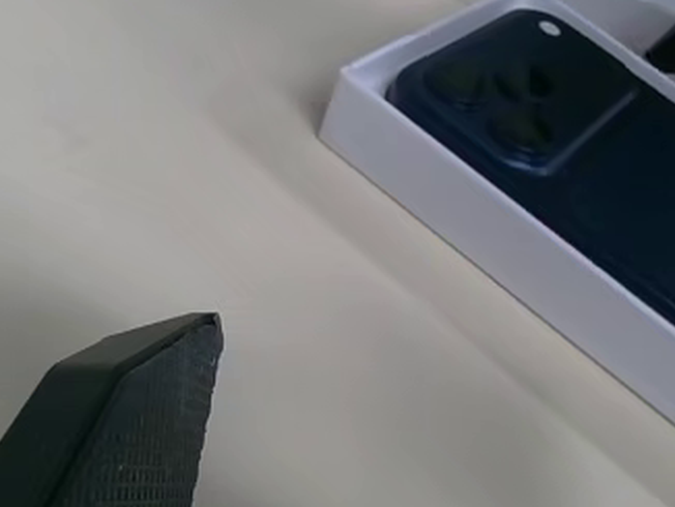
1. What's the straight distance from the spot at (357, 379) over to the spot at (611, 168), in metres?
approx. 0.082 m
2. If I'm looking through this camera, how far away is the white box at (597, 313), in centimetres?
approx. 17.2 cm
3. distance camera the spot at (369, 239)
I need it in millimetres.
approx. 189 mm
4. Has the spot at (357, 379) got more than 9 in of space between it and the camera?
no
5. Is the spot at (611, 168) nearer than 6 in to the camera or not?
no
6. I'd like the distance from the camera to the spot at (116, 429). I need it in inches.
approx. 2.9 in
